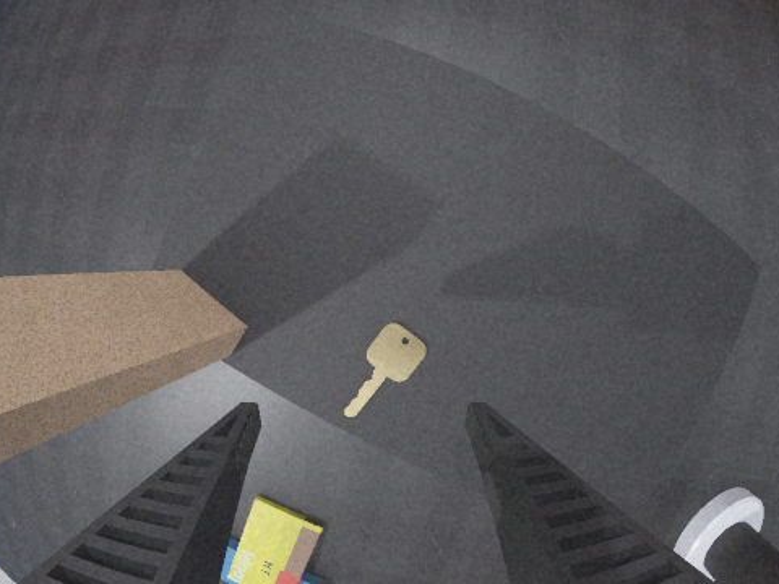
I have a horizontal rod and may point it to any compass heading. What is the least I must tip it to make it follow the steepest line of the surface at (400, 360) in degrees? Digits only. 0
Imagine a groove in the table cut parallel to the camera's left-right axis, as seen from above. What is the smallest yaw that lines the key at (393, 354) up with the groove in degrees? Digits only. 54
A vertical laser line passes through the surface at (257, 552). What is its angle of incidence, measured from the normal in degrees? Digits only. 10
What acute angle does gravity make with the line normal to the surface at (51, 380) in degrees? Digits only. 90
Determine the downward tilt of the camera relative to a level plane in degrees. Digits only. 84
